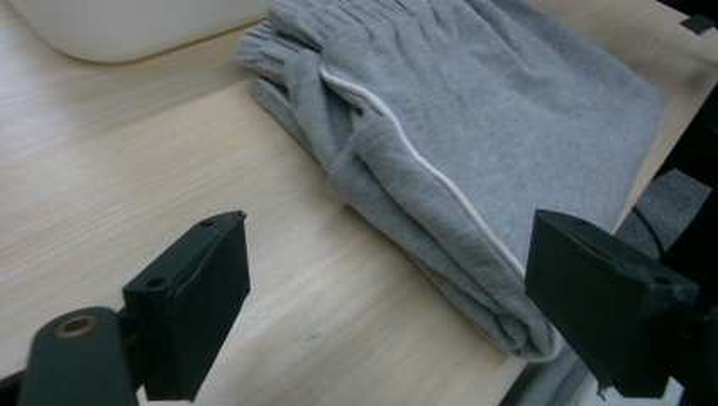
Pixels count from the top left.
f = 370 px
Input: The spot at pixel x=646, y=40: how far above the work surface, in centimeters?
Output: 0.0 cm
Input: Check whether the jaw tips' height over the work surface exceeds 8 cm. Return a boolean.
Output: false
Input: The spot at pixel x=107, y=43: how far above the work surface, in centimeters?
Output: 1.6 cm
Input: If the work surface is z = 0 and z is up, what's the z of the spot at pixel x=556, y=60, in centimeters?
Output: 1.9 cm
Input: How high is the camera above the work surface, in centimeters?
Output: 13.2 cm
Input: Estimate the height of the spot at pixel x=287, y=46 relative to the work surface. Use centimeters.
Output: 3.0 cm
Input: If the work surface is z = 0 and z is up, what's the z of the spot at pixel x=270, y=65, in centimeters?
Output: 2.5 cm
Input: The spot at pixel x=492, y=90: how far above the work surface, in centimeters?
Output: 1.6 cm
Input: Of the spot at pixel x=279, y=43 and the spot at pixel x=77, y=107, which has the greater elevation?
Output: the spot at pixel x=279, y=43
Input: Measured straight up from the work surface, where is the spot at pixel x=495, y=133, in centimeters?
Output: 1.5 cm
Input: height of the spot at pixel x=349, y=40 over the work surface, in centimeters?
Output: 4.3 cm
